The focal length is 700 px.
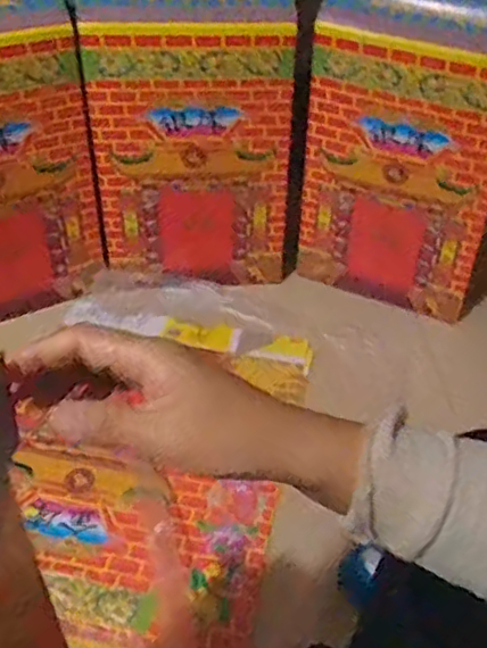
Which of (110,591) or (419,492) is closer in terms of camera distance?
(419,492)

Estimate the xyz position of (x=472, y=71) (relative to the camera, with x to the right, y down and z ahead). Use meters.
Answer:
(0.322, -0.356, 0.954)

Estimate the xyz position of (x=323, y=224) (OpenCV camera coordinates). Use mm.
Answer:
(146, -182, 1269)

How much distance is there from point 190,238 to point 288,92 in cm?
32.1

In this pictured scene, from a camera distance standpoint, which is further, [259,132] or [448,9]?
[259,132]

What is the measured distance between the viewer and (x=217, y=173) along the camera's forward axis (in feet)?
3.881

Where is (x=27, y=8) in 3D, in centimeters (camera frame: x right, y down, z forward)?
(-30.9, -45.2, 99.4)

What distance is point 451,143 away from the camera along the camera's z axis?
1.063 meters

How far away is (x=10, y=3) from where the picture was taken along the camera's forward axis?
97.8cm

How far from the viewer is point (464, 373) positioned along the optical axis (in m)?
1.208

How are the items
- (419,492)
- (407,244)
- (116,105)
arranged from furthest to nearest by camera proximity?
(407,244)
(116,105)
(419,492)

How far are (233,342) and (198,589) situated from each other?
46.1 centimetres

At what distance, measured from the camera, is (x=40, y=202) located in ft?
3.836

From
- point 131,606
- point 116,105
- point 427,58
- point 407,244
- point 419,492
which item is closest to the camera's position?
point 419,492

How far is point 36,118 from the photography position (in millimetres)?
1066

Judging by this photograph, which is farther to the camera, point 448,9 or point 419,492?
point 448,9

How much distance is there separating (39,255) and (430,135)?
68.5 cm

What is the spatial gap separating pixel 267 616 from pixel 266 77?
75.8 centimetres

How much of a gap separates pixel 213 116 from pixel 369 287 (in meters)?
0.440

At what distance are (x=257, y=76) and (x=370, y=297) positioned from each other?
480 millimetres

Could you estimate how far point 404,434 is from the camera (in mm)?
366

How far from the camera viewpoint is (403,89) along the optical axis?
40.64 inches

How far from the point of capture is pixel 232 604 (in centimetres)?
90.9
